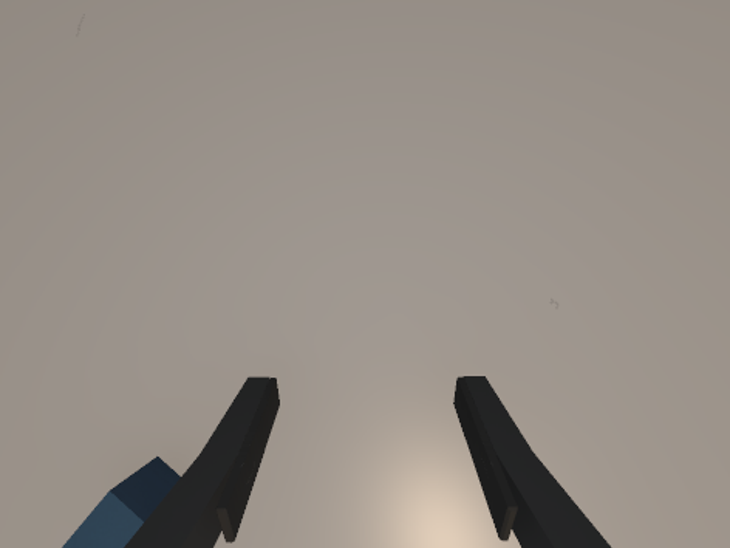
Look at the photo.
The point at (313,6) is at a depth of 4.4 in.
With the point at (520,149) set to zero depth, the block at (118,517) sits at -1.1 in.
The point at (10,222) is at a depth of 4.1 in.
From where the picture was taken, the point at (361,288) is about 4.0 in away.
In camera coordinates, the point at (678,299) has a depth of 4.0 in.
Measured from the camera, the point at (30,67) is 4.3 in away.
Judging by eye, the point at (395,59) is 4.3 in from the camera.
